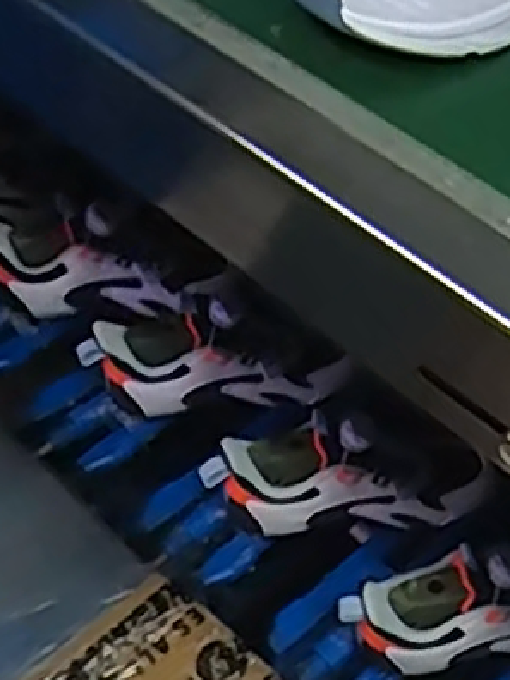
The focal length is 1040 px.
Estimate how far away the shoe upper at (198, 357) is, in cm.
81.8
